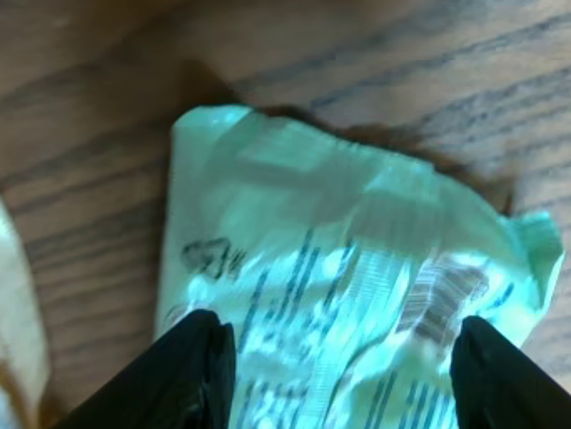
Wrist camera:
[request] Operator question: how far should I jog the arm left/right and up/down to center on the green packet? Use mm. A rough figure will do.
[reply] right 2, then up 11
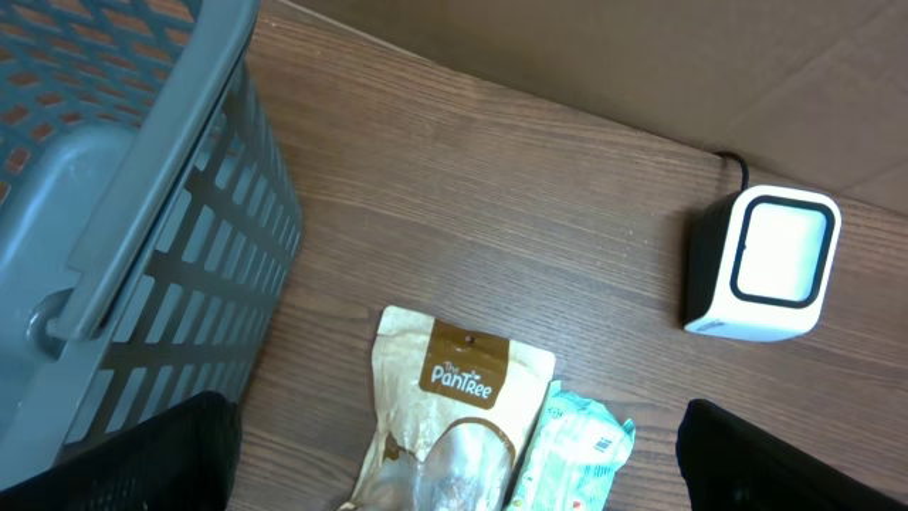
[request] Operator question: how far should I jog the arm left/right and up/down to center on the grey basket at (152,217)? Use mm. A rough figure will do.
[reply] left 98, then up 18
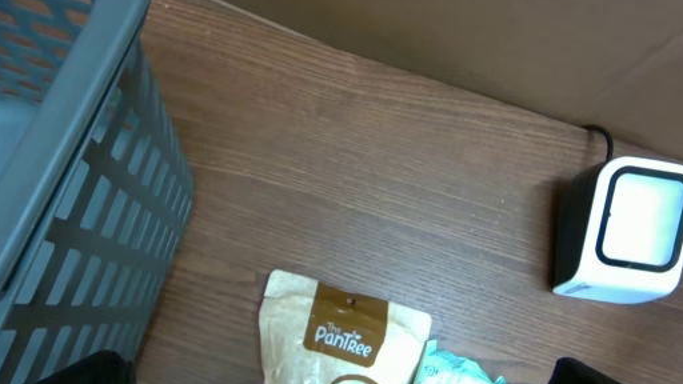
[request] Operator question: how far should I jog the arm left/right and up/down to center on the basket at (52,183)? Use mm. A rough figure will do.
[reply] left 88, then up 24
